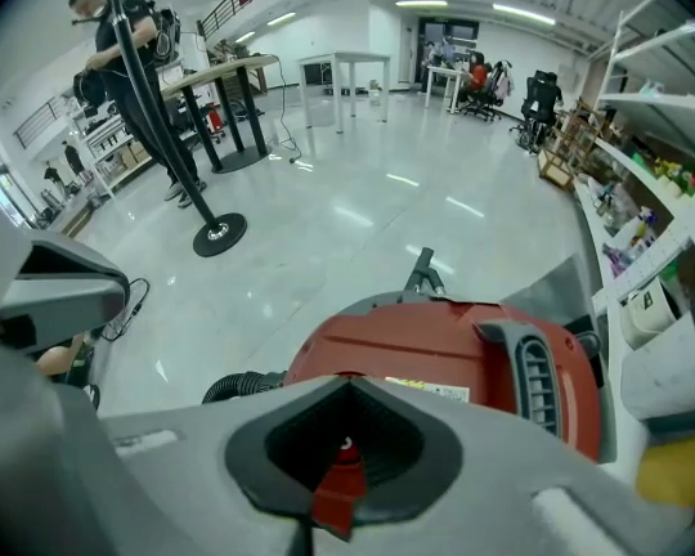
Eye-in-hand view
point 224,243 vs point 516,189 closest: point 224,243
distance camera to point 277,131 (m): 1.79
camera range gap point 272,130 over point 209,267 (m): 1.13
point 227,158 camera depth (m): 1.41
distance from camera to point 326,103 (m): 2.72
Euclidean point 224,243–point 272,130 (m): 1.90
